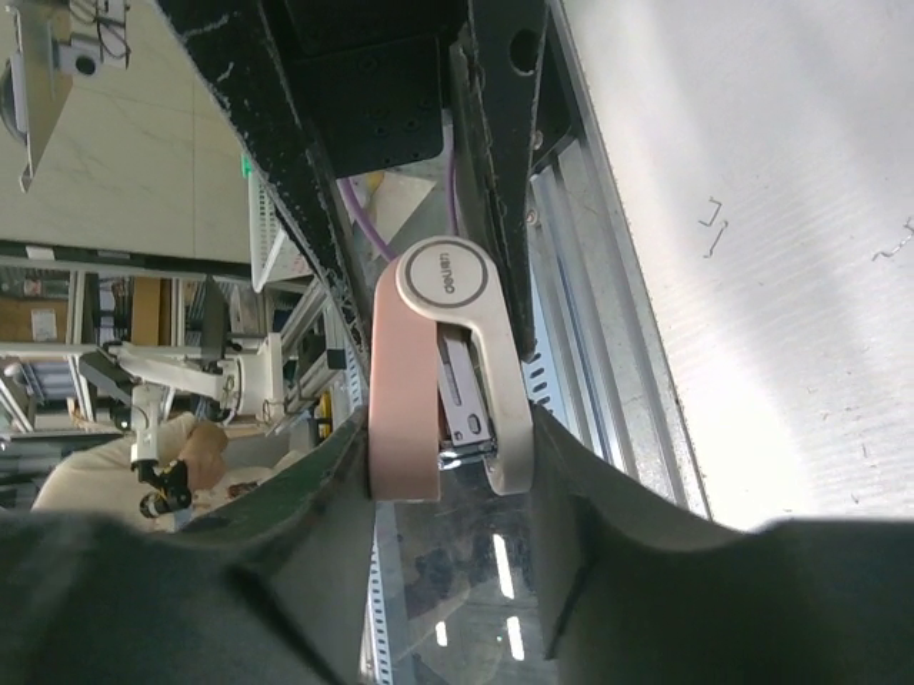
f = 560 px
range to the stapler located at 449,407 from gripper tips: 20 mm
